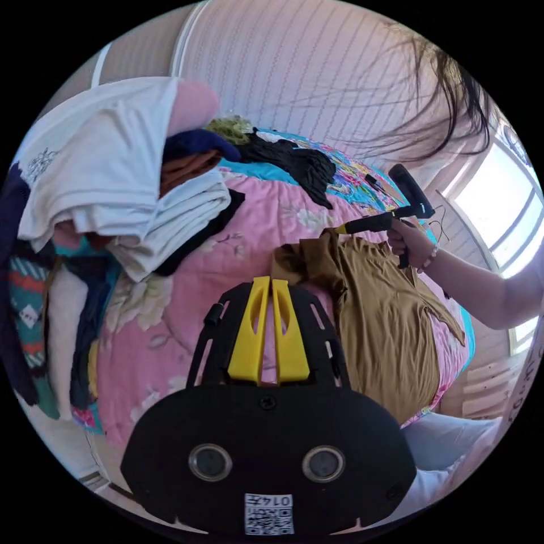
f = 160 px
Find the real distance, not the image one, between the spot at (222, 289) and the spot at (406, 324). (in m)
Approx. 0.513 m
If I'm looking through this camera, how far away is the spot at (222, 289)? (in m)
Approx. 0.298 m
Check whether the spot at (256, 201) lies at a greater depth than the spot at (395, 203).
No
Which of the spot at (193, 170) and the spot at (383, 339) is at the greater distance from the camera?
The spot at (383, 339)
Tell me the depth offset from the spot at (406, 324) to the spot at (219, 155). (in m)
Approx. -0.127 m
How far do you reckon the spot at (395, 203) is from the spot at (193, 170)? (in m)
Approx. 1.279 m
